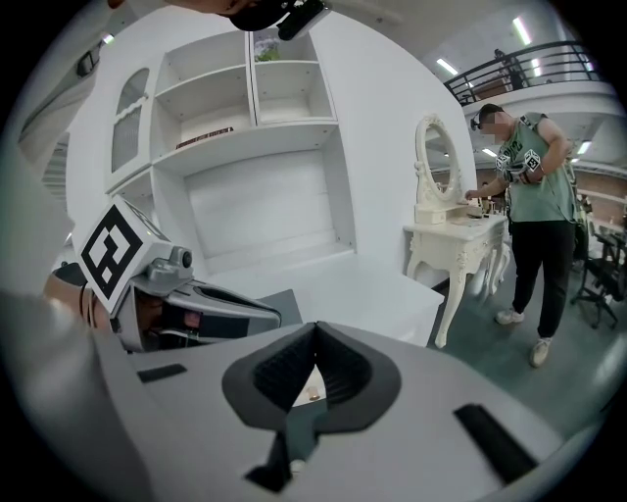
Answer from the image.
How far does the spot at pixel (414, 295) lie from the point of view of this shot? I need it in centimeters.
That's 29cm.

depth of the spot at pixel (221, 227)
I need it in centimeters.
The depth is 65cm.

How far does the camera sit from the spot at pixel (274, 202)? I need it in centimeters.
It's 69cm away.

